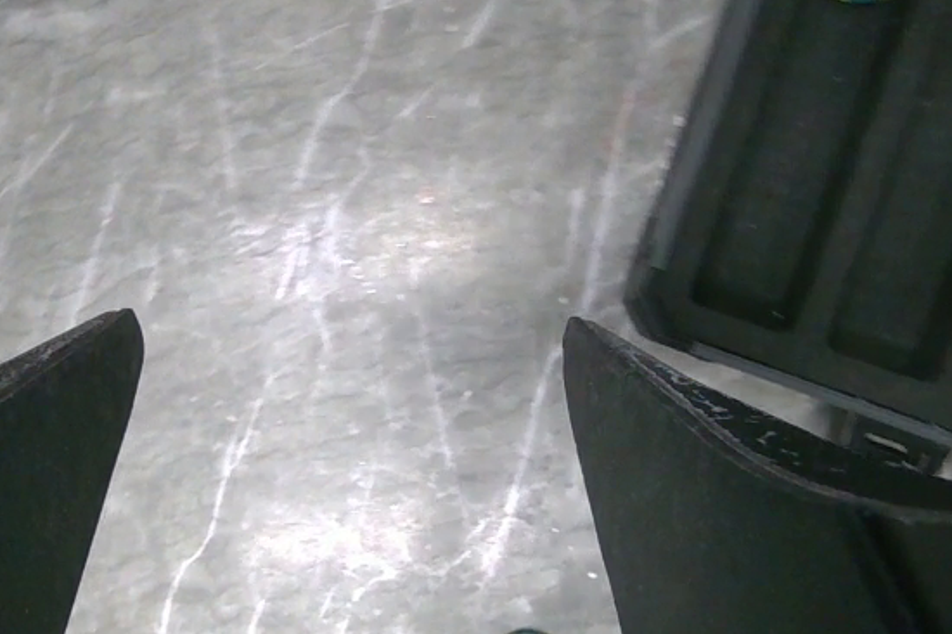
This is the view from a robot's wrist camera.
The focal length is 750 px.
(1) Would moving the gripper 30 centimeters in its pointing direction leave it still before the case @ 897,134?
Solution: Nope
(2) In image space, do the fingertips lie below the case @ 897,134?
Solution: Yep
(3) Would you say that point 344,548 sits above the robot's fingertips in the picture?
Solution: Nope
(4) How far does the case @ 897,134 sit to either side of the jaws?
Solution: Right: 19.6 centimeters
